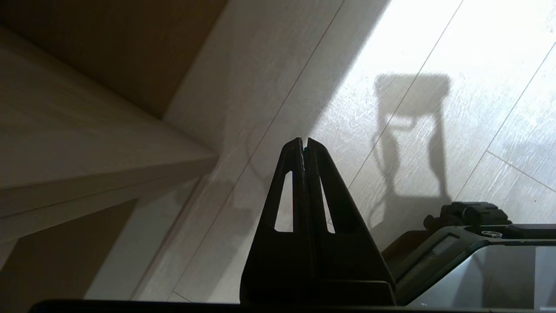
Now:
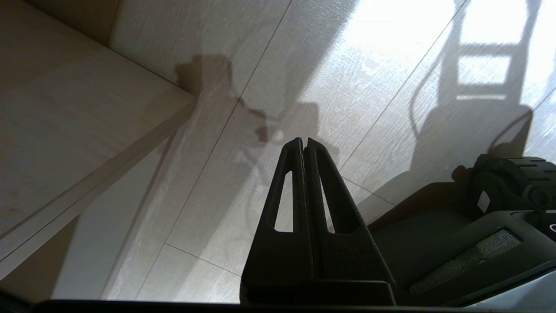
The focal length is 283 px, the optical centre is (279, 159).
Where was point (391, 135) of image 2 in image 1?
[368, 188]
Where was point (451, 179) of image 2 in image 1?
[423, 227]
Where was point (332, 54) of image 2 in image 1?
[317, 127]
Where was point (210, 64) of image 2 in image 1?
[231, 133]
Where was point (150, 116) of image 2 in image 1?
[191, 154]
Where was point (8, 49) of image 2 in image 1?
[113, 109]
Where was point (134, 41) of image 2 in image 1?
[179, 117]
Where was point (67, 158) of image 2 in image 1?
[151, 155]
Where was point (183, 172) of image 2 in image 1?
[200, 219]
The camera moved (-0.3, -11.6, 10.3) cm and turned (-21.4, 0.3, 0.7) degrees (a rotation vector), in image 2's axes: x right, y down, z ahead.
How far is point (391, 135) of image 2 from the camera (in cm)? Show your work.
Same point in image 1: (368, 188)
Lens distortion: small
Corrected for the turn = (368, 188) rotated by (21.4, -0.3, -0.7) degrees = (369, 79)
Shift in y = 79 - 135 = -56 px
Pixels from centre = 79 - 159 = -80 px
Depth = (focal length · move down - pixels from centre · move ahead) / shift = (283 · (-11.6) - (-80) · 10.3) / (-56) = (-3282.8 - (-824)) / (-56) = -2458.8 / (-56) = 43.9 cm
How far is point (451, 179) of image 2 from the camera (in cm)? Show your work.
Same point in image 1: (423, 227)
Lens distortion: small
Corrected for the turn = (423, 227) rotated by (21.4, -0.3, -0.7) degrees = (419, 118)
Shift in y = 118 - 179 = -61 px
Pixels from centre = 118 - 159 = -41 px
Depth = (focal length · move down - pixels from centre · move ahead) / shift = (283 · (-11.6) - (-41) · 10.3) / (-61) = (-3282.8 - (-422.3)) / (-61) = -2860.5 / (-61) = 46.9 cm
